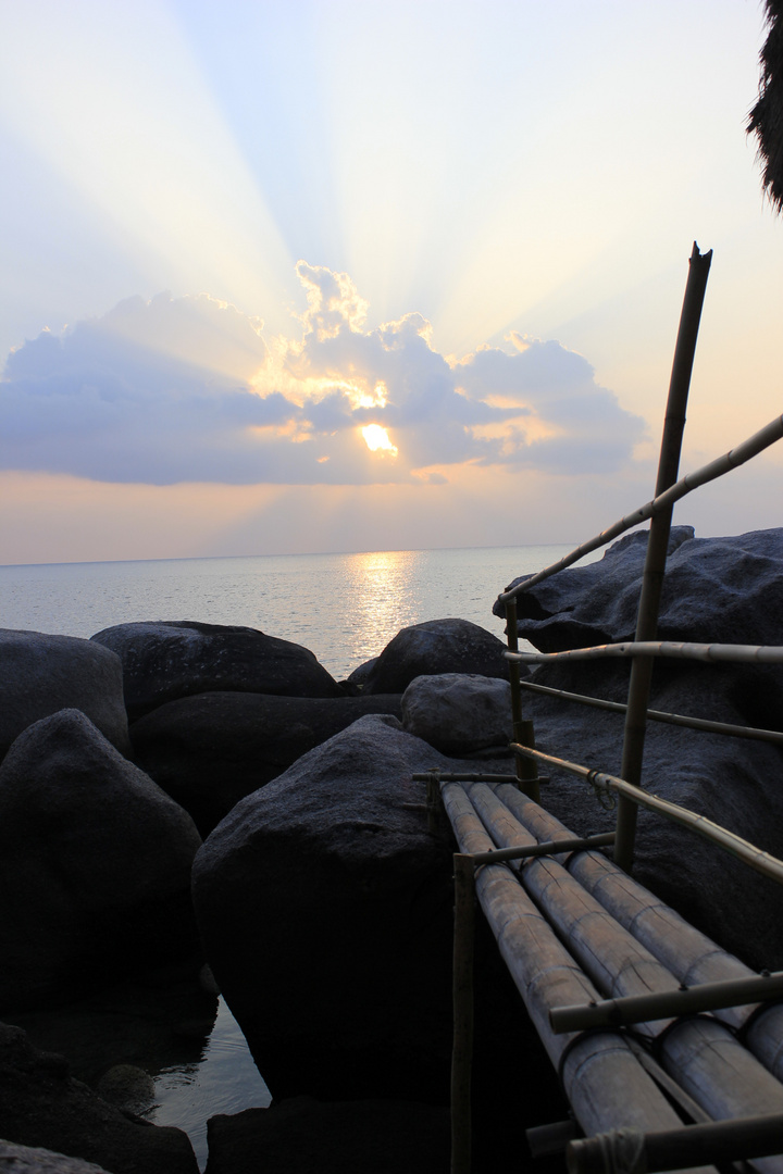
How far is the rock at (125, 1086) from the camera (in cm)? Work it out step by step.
Endpoints: (102, 1075), (153, 1103)
True size ~ 29.9 cm
Apparent size = sqrt((153 - 102)**2 + (1103 - 1075)**2) = 58 px
Focal length ~ 760 px
Distance from the camera = focal length * true size / apparent size = 760 * 29.9 / 58 = 391.8 cm
